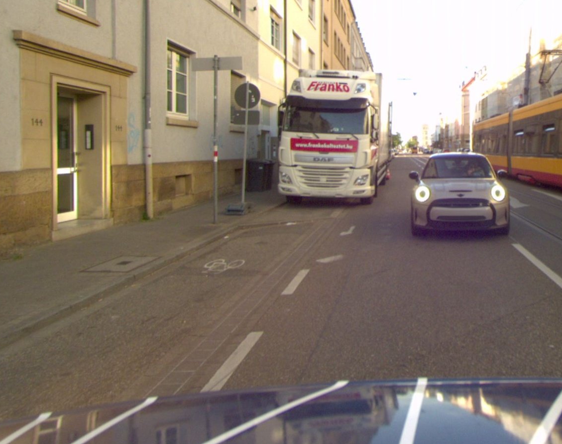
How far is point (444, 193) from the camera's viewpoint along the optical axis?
7.17 m

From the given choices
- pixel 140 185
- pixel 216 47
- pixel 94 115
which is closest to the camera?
pixel 94 115

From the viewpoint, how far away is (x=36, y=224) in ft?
26.0

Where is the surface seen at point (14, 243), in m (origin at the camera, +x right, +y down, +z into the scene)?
(-3.35, 0.20, 7.62)

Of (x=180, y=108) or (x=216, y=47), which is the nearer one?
(x=180, y=108)

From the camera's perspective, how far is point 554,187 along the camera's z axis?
13.0 m

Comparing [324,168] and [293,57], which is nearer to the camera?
[324,168]

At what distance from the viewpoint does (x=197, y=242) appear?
860 cm

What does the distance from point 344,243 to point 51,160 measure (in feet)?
15.0

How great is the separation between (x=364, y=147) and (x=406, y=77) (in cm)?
3697

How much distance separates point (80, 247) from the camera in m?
8.56

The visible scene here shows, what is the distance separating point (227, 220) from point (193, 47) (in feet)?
15.1

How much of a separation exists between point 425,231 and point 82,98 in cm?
604

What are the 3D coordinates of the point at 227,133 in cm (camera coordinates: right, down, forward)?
(-143, -267, 1439)

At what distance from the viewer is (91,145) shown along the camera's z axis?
9117 millimetres

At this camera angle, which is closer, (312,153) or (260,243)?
(260,243)

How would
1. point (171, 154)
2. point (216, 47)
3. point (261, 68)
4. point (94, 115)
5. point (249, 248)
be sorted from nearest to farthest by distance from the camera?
point (249, 248), point (94, 115), point (171, 154), point (216, 47), point (261, 68)

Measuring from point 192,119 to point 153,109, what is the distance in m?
1.87

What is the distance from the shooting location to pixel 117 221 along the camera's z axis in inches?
380

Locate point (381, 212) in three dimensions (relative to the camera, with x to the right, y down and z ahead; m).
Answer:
(2.65, -0.21, 11.74)

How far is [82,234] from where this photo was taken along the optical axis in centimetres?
880

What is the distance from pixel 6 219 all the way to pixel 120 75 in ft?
10.5

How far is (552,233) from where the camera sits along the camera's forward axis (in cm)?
746
